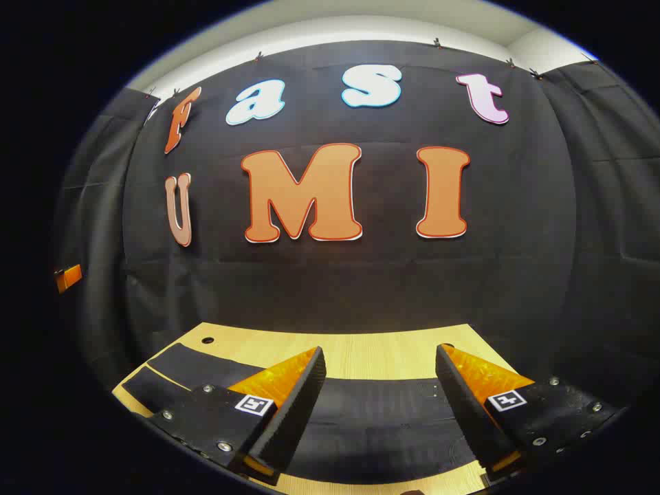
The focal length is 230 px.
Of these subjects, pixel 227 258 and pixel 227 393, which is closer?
pixel 227 393

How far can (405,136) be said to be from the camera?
0.530m

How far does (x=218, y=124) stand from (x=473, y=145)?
2.815 ft

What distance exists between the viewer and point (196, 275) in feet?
2.142

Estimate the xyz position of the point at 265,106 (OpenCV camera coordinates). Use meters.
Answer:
(-0.251, -0.534, 0.580)

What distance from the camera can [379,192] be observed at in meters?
0.548

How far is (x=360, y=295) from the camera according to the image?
1.984ft

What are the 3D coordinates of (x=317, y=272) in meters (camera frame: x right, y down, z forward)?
(-0.034, 0.078, 0.604)

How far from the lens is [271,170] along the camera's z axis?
57.2cm

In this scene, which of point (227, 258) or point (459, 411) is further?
point (227, 258)

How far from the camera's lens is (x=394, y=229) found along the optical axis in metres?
0.558

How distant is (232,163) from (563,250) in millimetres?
1080

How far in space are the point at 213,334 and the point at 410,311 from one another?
2.234 ft

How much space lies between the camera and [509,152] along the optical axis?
48.0 cm

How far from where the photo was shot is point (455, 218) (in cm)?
52.8

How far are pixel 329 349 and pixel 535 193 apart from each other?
2.868 feet

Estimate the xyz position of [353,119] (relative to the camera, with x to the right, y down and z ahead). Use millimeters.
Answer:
(49, -430, 549)

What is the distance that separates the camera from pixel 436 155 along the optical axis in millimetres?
515

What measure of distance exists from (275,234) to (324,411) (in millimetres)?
499

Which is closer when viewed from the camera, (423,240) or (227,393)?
(227,393)

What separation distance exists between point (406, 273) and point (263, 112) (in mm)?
739
